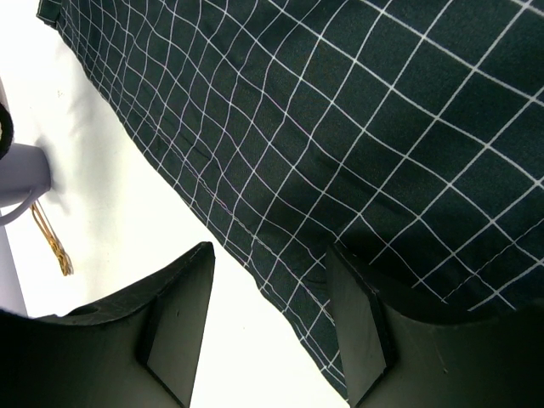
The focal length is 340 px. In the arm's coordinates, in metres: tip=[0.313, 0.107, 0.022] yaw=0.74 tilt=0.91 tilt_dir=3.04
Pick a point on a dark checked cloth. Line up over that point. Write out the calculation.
Dark checked cloth: pixel (375, 127)
Spot straight below the gripper: (290, 240)
Gap right in the image ≈ 0.040 m
Gap up in the image ≈ 0.053 m
Image right, in the arm's axes = (cos(yaw), sin(yaw)) = (cos(0.74), sin(0.74)) = (0.738, 0.674)
Image up, in the arm's axes = (-sin(yaw), cos(yaw)) = (-0.674, 0.738)
Move = gap right · image right + gap up · image up = 0.040 · (0.738, 0.674) + 0.053 · (-0.674, 0.738) = (-0.006, 0.066) m
New position = tip + move = (0.313, 0.107) + (-0.006, 0.066) = (0.307, 0.173) m
Length of the move = √((-0.006)² + 0.066²) = 0.066 m
Lined up to begin with (within 0.02 m)? 0.066 ≥ 0.02, so no
